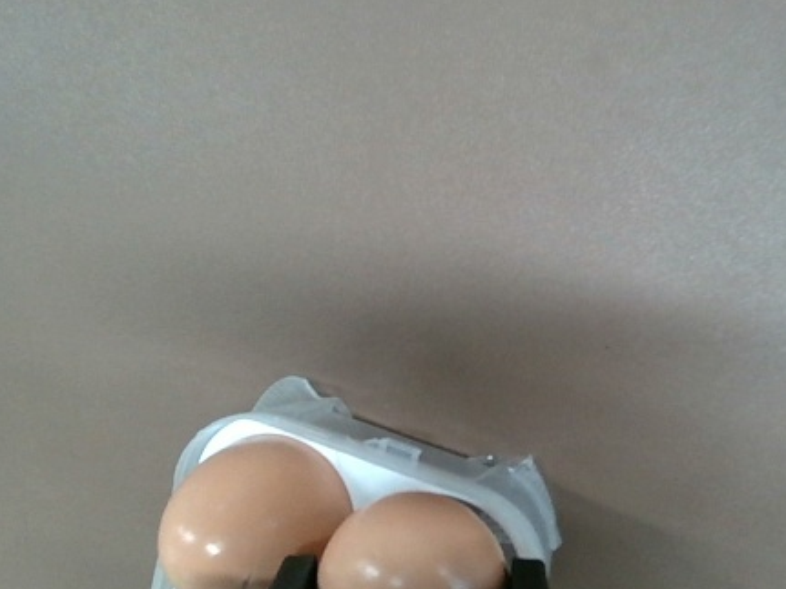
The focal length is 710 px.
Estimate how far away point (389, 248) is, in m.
0.20
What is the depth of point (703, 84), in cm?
18.2
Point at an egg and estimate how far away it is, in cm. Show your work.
Pixel: (267, 502)
Edge pixels: (172, 584), (322, 454)
Size in the image = √((322 − 172)² + (584 − 454)²) = 198 px
Real size ≈ 4.4 cm
Distance = focal length × real size / size in the image = 710 × 4.4 / 198 = 15.8 cm
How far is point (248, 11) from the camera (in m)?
0.21
